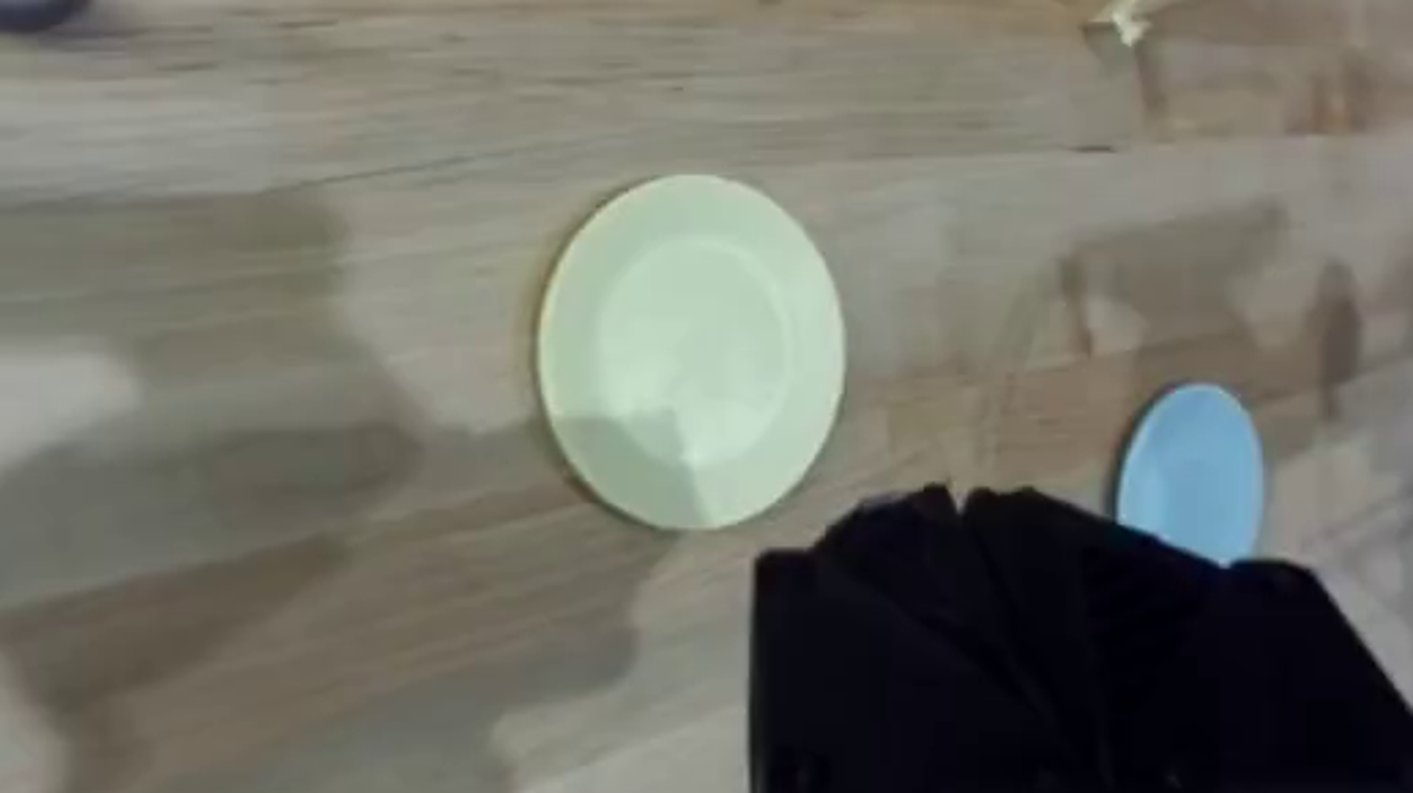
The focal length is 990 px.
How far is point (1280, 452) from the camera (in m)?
0.532
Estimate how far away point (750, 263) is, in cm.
33.8
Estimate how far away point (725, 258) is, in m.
0.333
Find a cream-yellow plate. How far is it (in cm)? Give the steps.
Position in the image: (692, 348)
Edge pixels: (691, 176), (691, 529)
Size in pixels = 529 − 176 = 353 px
Actual size ≈ 11.6 cm
Distance = focal length × actual size / size in pixels = 990 × 11.6 / 353 = 32.5 cm
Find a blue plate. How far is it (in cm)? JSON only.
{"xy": [1190, 490], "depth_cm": 48.2}
